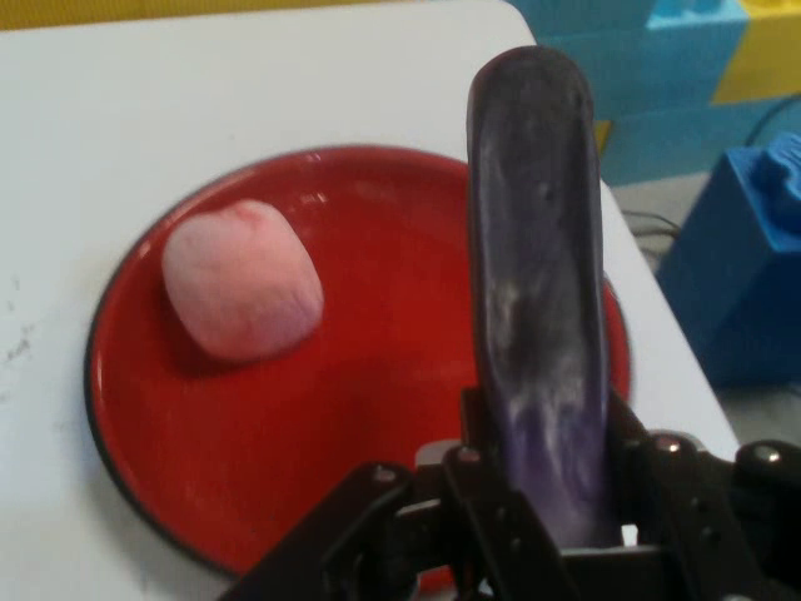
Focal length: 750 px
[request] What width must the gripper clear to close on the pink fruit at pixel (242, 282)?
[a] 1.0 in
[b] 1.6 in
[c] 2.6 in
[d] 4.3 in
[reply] c
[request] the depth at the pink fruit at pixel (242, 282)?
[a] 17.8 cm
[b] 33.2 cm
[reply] b
